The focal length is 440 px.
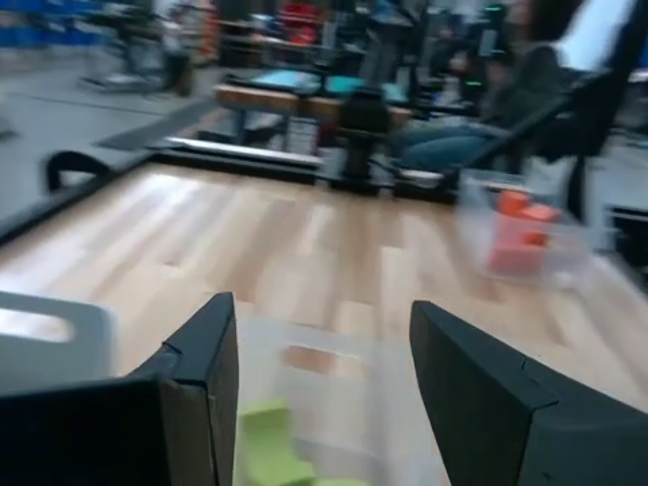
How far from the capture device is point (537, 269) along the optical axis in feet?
1.709

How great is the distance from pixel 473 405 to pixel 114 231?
531 mm

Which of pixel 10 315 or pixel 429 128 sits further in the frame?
pixel 429 128

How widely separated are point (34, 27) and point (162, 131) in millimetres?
1999

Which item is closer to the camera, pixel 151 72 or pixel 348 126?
pixel 348 126

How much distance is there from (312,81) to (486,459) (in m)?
1.969

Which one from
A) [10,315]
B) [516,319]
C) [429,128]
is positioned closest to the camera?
[10,315]

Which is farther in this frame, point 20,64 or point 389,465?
point 20,64

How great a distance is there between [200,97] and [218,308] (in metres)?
5.370

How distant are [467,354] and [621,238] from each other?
82.7 cm

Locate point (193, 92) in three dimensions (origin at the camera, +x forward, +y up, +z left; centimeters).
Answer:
(495.2, 171.5, 148.8)

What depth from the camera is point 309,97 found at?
5.649 ft

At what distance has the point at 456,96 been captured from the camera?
233.3 centimetres

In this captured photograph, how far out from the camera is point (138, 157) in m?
0.746

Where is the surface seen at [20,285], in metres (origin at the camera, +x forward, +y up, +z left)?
(0.405, -0.040, 0.288)

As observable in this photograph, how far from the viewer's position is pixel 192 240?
20.71 inches

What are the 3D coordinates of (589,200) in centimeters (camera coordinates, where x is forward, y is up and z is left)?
(68.7, 6.6, -41.3)

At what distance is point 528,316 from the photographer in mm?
460

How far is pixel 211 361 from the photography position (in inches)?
2.64

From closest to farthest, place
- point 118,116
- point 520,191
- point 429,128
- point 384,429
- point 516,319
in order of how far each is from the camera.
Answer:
1. point 384,429
2. point 516,319
3. point 520,191
4. point 429,128
5. point 118,116

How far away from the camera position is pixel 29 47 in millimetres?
4511

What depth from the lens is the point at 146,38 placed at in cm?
468.6

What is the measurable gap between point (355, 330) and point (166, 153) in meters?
0.543
